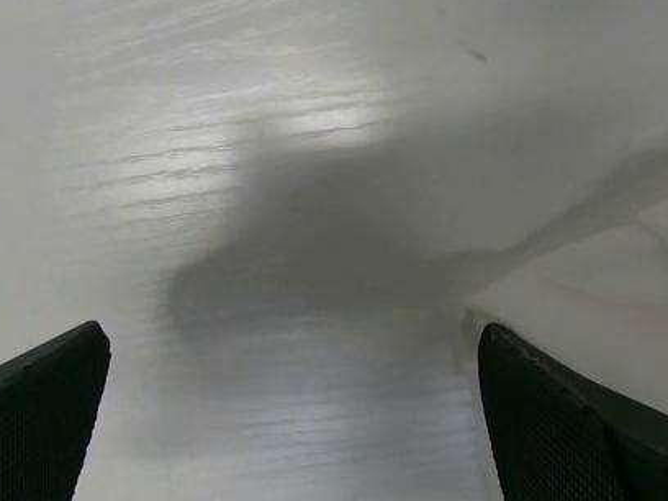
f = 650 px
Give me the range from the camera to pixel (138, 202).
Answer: 0.163 metres
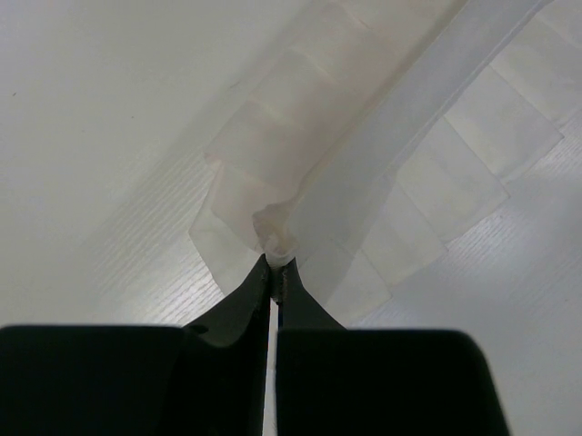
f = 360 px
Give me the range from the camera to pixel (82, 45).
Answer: 0.260 metres
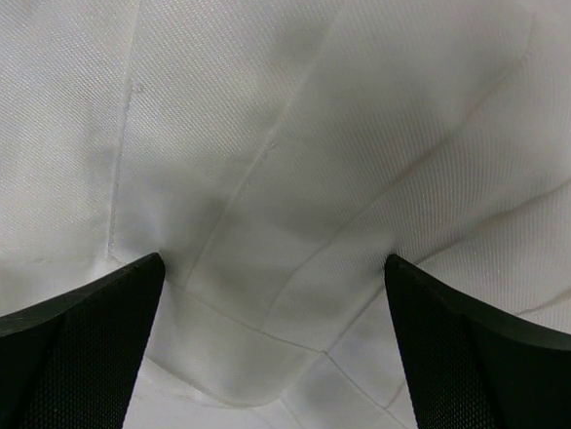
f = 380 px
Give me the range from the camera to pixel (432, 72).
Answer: 0.108 metres
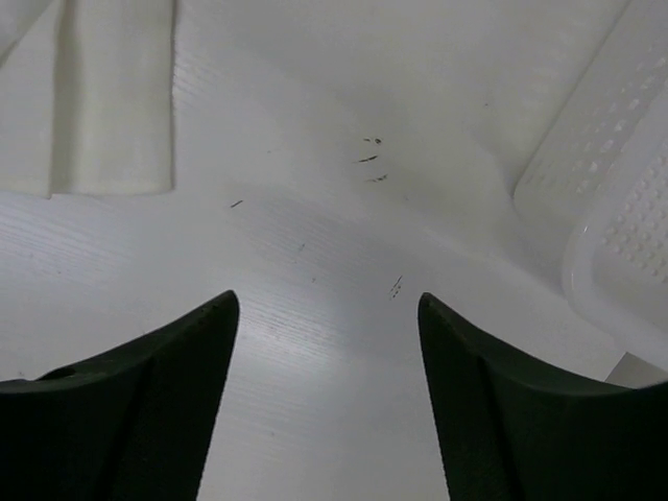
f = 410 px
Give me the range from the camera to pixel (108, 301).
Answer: 0.236 metres
